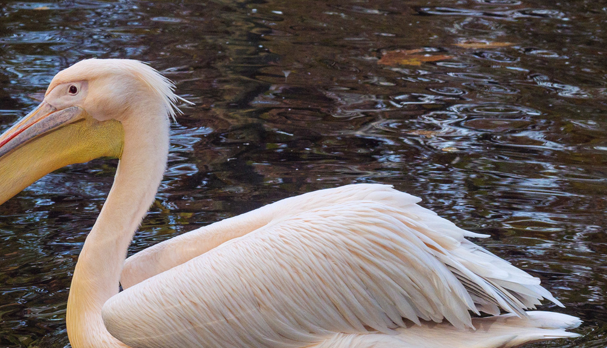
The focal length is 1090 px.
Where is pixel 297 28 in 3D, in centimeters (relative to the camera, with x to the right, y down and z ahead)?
(-4, -101, 763)

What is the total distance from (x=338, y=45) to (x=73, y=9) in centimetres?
209

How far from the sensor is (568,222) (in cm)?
431

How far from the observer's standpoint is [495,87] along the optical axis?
6.31 m

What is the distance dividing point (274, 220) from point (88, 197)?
4.79ft

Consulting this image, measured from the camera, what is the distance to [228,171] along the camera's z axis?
16.1 ft

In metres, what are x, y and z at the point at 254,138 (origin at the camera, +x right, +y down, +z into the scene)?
(-0.24, -0.17, 5.39)

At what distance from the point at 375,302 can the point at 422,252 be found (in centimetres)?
20

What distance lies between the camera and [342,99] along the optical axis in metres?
6.11

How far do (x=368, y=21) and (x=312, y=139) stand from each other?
2643 mm

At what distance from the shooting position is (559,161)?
5.04 metres

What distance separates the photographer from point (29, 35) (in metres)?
7.23

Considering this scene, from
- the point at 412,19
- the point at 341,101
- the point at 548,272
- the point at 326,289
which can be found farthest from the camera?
the point at 412,19

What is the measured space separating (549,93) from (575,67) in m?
0.63

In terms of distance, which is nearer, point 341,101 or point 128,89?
point 128,89

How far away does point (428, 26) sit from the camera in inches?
303

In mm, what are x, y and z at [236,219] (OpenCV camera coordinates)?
(-217, 147, 3494)

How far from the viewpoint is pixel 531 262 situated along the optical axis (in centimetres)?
396

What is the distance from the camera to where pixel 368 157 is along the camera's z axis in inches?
201

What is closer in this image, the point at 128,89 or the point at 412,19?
the point at 128,89

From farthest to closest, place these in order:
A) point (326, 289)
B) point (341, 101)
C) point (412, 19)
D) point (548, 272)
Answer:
point (412, 19)
point (341, 101)
point (548, 272)
point (326, 289)

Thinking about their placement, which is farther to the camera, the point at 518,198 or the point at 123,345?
the point at 518,198

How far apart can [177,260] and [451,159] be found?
77.2 inches
